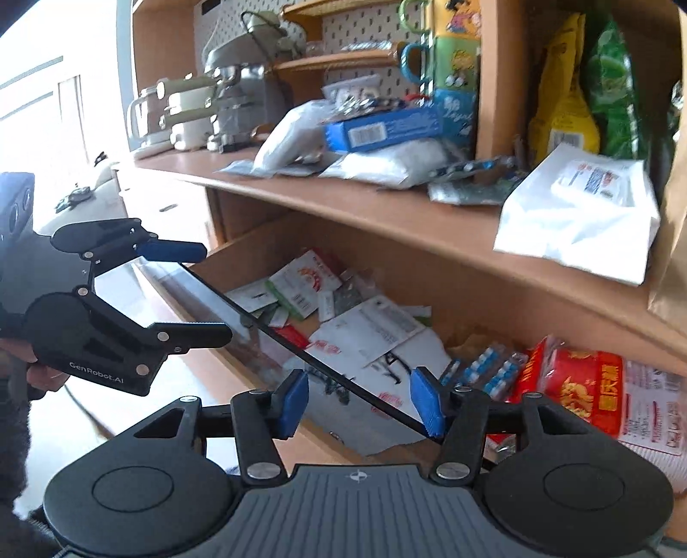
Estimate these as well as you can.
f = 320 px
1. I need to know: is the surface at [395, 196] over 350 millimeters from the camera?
no
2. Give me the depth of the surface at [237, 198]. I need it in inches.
18.3 inches
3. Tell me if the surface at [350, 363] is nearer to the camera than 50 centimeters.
yes
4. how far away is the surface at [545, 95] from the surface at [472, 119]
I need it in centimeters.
10.6 centimeters
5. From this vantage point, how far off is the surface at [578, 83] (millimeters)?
217 millimeters
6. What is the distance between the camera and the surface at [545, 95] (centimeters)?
26.2 centimeters
